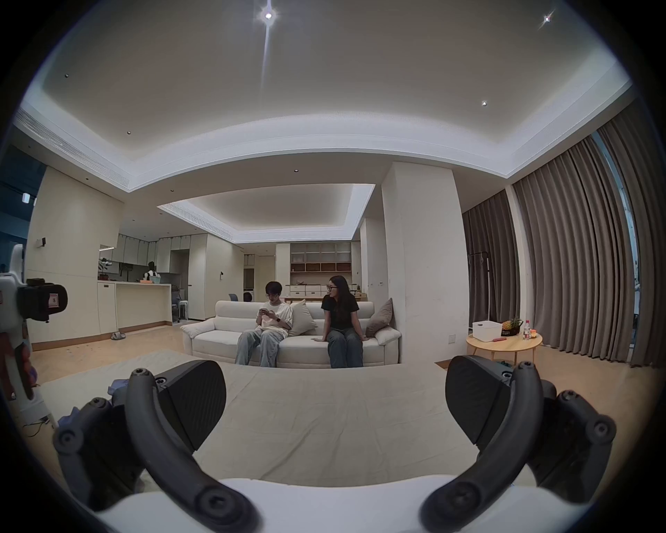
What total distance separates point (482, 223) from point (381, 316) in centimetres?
276.8

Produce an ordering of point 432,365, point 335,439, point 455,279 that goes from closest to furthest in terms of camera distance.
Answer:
point 335,439 → point 432,365 → point 455,279

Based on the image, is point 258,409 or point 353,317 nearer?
point 258,409

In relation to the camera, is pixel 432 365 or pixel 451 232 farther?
pixel 451 232

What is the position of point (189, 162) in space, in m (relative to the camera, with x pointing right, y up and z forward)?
(-1.836, 1.330, 1.860)

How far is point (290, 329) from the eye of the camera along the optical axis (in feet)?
7.68

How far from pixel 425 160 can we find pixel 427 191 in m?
0.39

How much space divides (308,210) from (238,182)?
216.6 cm

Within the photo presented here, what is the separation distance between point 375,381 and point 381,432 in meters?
0.41

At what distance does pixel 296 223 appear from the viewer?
5.28 m

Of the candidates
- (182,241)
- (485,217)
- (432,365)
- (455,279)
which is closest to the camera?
(432,365)

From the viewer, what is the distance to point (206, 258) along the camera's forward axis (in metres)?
4.62

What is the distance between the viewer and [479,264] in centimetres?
306.7

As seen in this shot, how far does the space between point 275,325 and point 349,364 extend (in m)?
1.00

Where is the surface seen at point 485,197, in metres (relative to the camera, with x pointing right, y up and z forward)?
(2.696, 1.212, 2.656)

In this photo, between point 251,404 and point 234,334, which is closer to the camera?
point 251,404

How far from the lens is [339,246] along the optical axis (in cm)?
594.5

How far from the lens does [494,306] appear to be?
8.765 ft

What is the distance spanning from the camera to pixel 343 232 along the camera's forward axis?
5697 mm

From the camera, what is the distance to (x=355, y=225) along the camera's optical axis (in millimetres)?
4784

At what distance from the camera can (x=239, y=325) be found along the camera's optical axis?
249.1 cm

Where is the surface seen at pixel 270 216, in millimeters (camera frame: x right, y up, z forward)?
(-1548, 1257, 4626)

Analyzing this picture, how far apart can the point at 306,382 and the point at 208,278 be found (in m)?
4.97
